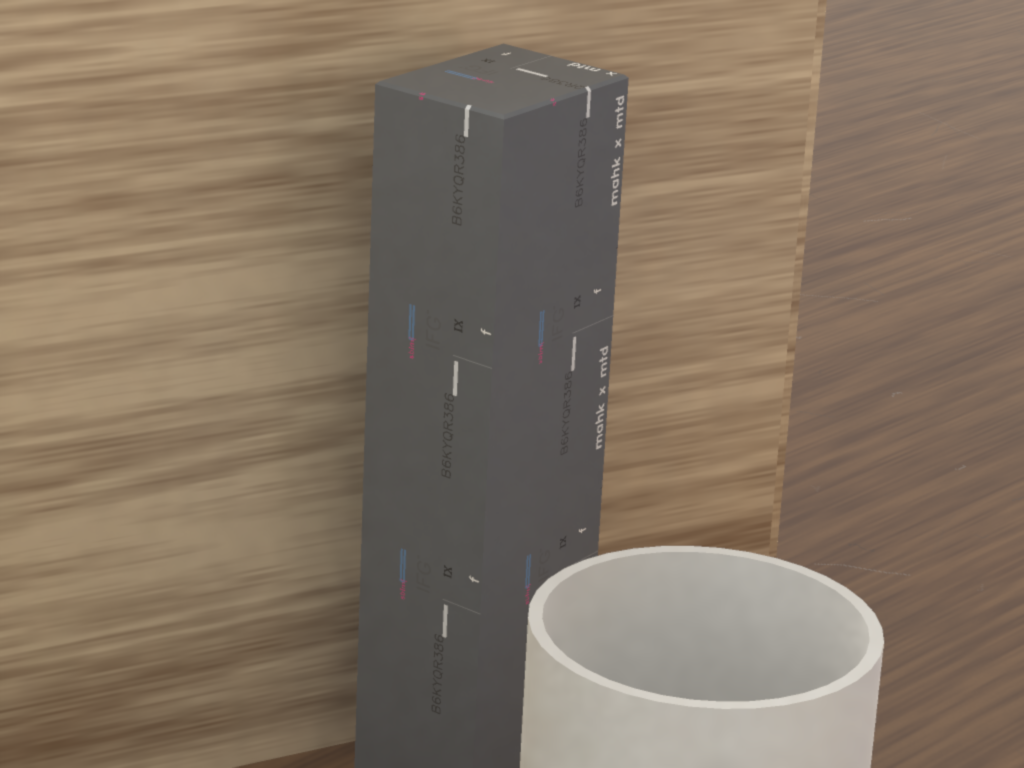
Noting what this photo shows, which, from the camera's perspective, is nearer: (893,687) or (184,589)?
(184,589)

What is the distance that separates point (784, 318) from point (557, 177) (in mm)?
137

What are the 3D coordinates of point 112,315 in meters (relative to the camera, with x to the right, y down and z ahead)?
(-0.094, -0.016, 0.683)

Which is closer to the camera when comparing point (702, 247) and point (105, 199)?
point (105, 199)

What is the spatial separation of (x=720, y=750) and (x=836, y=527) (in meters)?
0.321

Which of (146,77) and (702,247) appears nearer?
(146,77)

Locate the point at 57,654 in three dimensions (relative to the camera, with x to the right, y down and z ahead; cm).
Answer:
(-11.1, 6.6, 71.0)

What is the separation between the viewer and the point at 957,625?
2.764 feet

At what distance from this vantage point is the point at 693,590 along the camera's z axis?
25.75 inches

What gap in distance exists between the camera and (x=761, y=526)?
0.804 meters

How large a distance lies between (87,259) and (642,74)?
0.151 meters

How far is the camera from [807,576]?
642mm

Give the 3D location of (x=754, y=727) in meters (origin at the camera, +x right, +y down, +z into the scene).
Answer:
(0.049, 0.069, 0.586)

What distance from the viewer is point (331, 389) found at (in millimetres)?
720

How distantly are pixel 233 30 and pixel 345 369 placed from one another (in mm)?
95

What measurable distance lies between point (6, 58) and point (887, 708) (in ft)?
1.006

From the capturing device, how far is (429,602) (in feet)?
2.287

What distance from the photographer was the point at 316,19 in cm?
68.1

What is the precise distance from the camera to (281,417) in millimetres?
716

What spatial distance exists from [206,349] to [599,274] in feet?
0.317

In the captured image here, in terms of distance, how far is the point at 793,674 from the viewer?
2.139 ft

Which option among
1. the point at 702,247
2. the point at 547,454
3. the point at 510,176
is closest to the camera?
the point at 510,176

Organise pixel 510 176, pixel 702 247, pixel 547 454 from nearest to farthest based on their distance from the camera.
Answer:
pixel 510 176 → pixel 547 454 → pixel 702 247
